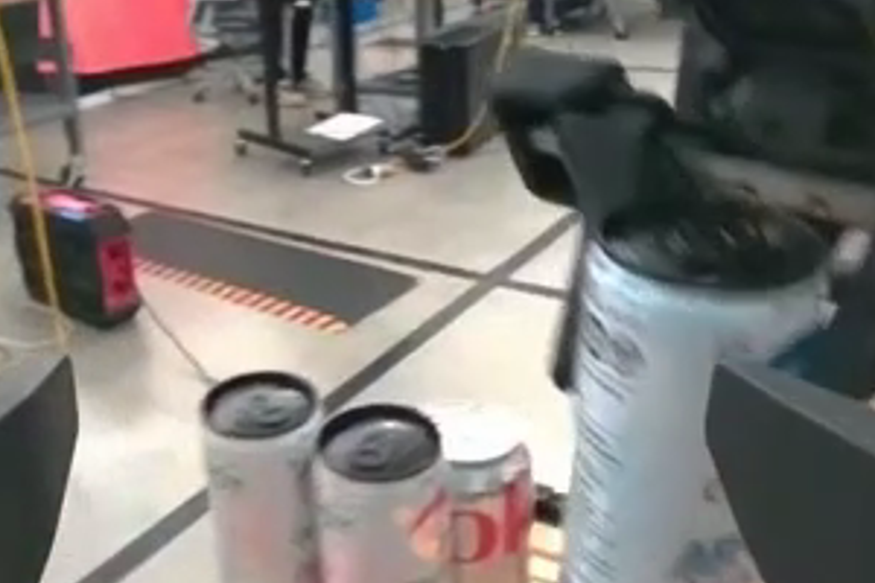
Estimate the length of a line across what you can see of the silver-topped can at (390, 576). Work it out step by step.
True size: about 5.3 cm
Edge pixels: (326, 582), (451, 572)
Apparent size = sqrt((451 - 326)^2 + (582 - 572)^2) = 125 px
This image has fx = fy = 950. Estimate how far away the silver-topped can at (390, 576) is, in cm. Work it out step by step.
Distance = focal length * true size / apparent size = 950 * 5.3 / 125 = 40.3 cm
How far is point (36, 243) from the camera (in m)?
3.231
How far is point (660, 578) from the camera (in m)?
0.248
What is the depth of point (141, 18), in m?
5.819
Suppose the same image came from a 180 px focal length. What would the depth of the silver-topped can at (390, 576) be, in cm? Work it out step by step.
Distance = focal length * true size / apparent size = 180 * 5.3 / 125 = 7.6 cm
